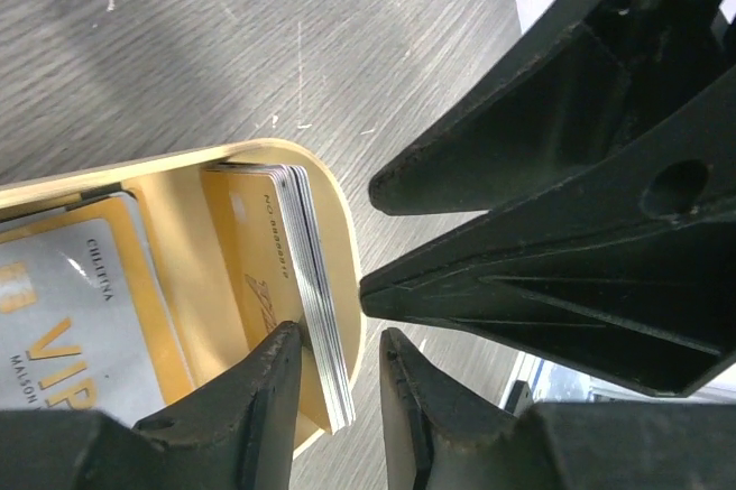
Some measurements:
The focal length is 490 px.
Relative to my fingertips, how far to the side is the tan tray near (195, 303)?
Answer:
49 mm to the left, more or less.
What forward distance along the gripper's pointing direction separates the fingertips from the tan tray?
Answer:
Around 17 mm forward.
